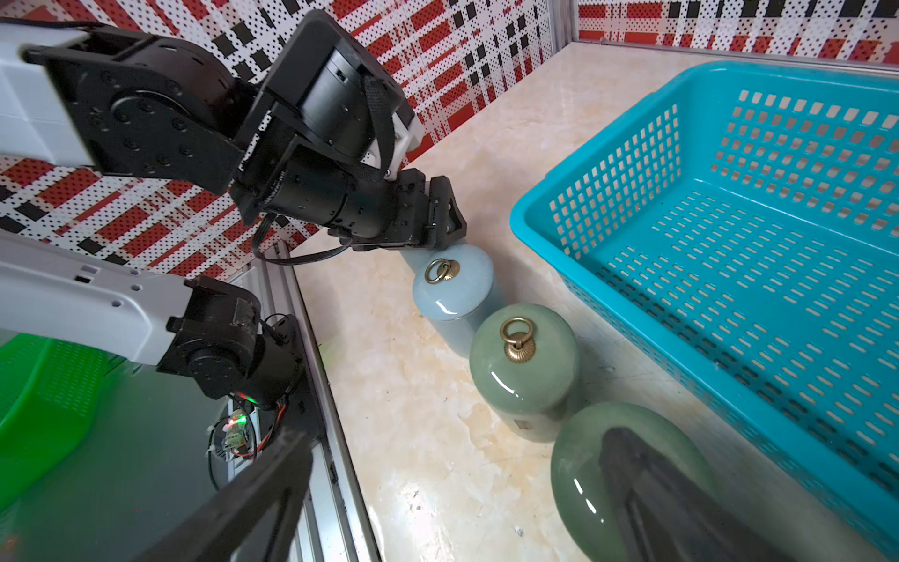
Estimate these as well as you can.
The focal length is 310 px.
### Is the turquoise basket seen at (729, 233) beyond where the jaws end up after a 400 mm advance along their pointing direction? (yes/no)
no

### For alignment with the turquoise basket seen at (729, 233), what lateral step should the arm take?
Approximately 281 mm to the right.

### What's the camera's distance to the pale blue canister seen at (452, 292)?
Around 283 mm.

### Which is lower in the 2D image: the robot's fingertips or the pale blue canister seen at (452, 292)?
The robot's fingertips are lower in the 2D image.

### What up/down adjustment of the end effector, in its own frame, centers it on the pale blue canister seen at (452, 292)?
Move the gripper 50 mm down.

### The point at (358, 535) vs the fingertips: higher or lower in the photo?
The point at (358, 535) is lower in the photo.

